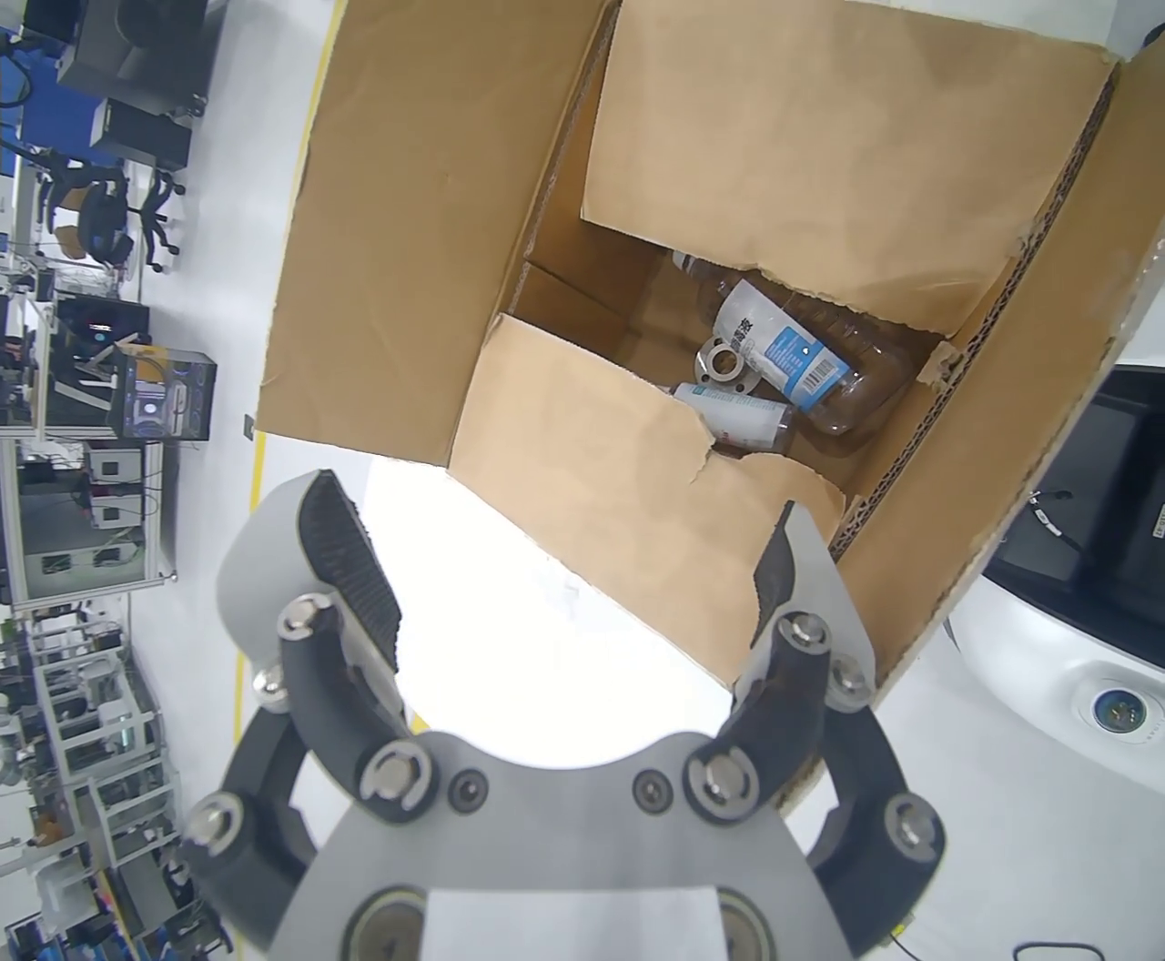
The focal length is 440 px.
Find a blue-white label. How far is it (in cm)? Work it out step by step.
Pixel: (774, 345)
Opposite edges: (724, 301), (828, 391)
Apparent size = √((828 - 724)² + (391 - 301)²) = 138 px
Real size ≈ 9.3 cm
Depth = focal length × real size / apparent size = 440 × 9.3 / 138 = 29.7 cm
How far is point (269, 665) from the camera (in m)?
0.079
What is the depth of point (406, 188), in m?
0.241
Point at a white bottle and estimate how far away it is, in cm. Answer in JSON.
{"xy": [742, 421], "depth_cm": 32.6}
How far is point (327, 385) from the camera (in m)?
0.266
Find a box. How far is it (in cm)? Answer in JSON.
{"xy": [450, 135], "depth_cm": 23.8}
